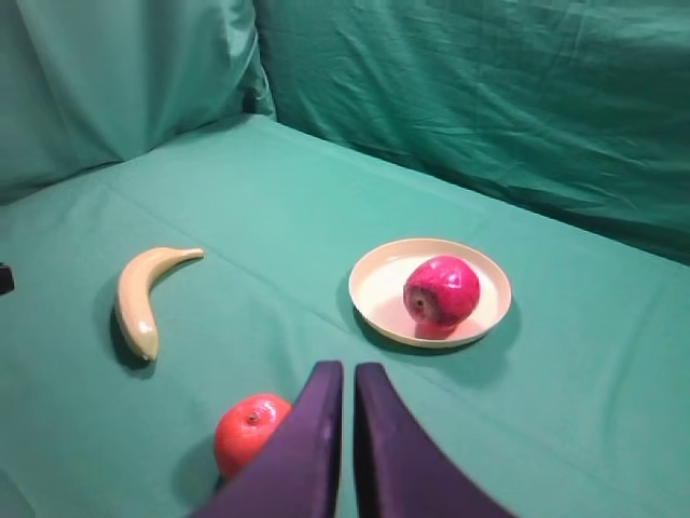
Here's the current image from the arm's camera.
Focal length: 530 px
> does point (176, 436) exceed 100 centimetres in distance from the camera
(yes/no)
No.
> Determine whether point (33, 277) is positioned farther from the camera than point (386, 338). (yes/no)
Yes.
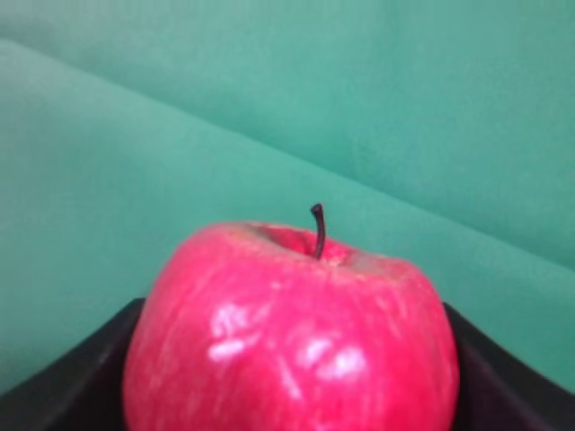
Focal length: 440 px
> does point (207, 205) exceed 36 centimetres in distance from the camera
(yes/no)
No.
> Determine whether point (277, 312) is positioned farther from the camera than point (474, 239). (yes/no)
No.
